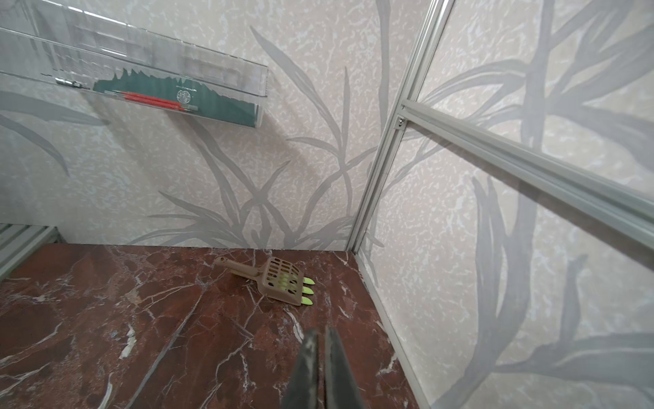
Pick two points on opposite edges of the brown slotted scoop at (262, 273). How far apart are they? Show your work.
True size ≈ 21.7 cm
Edge pixels: (218, 258), (312, 291)
Size in the image = √((312 − 218)² + (291 − 258)²) = 100 px
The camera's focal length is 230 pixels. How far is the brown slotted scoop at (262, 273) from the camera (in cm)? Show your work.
Distance from the camera = focal length × true size / size in the image = 230 × 21.7 / 100 = 49.9 cm
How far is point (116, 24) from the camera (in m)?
0.368
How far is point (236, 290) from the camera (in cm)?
49.1
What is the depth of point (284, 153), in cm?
53.9
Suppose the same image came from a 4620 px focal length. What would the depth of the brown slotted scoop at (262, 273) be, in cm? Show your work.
Distance from the camera = focal length × true size / size in the image = 4620 × 21.7 / 100 = 1002.5 cm
